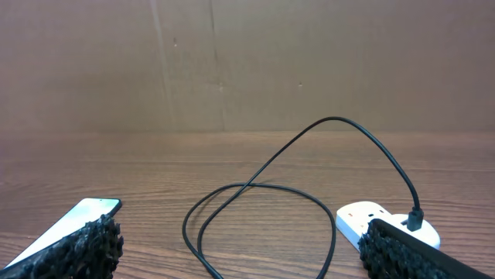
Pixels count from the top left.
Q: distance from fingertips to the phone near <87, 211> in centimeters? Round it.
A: About 39 cm.
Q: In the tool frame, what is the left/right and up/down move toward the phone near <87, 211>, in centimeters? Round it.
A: Left 25 cm, down 20 cm.
